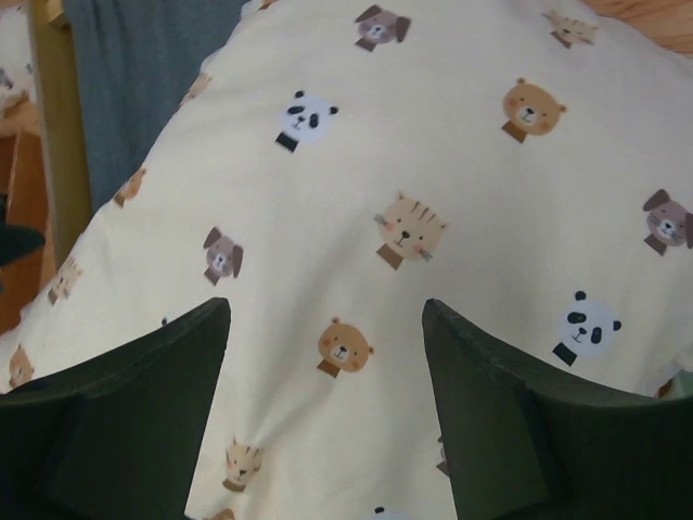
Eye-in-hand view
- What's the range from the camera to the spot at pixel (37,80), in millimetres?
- approximately 467 mm
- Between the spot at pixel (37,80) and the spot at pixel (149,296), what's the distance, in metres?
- approximately 0.401 m
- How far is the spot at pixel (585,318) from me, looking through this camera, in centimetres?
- approximately 19.2 cm
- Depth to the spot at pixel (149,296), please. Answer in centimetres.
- approximately 23.4 cm
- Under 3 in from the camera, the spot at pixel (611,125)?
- no
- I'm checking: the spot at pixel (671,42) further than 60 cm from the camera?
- no
